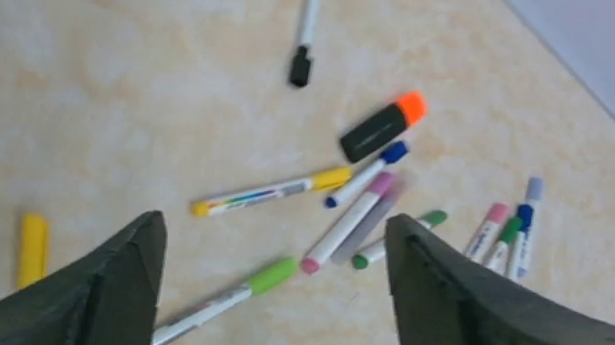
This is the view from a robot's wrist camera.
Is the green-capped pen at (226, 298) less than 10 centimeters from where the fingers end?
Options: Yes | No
No
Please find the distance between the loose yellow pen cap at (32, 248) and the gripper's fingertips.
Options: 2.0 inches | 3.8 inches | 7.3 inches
7.3 inches
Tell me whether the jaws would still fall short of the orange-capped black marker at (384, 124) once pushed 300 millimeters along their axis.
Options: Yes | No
No
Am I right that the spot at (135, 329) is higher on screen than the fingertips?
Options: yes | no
no
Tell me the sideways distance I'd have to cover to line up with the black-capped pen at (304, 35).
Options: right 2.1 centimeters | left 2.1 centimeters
right 2.1 centimeters
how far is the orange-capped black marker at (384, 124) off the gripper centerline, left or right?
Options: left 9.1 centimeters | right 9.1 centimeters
right 9.1 centimeters
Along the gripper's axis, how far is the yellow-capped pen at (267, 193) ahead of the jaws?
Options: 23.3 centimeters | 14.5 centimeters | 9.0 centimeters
14.5 centimeters
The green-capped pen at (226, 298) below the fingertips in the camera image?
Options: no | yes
yes
